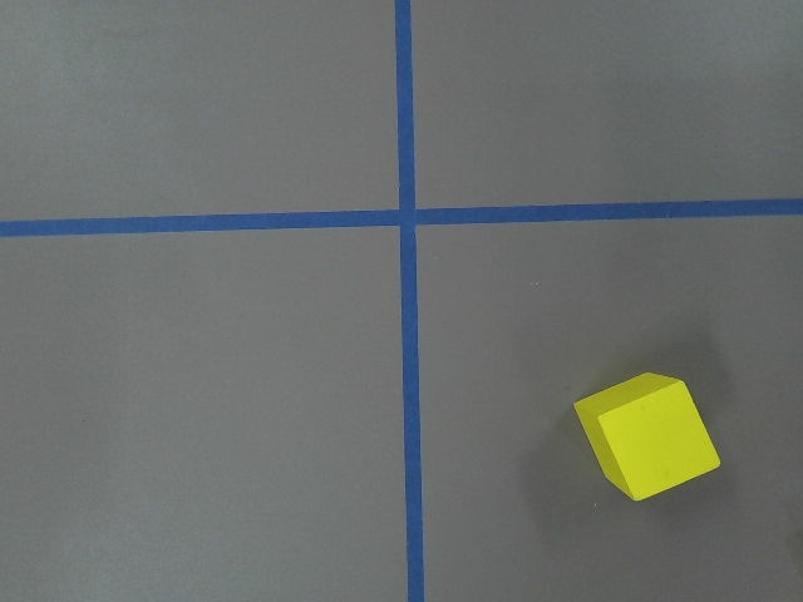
Measured across, the yellow block @ (x=643, y=425) comes to 61 millimetres.
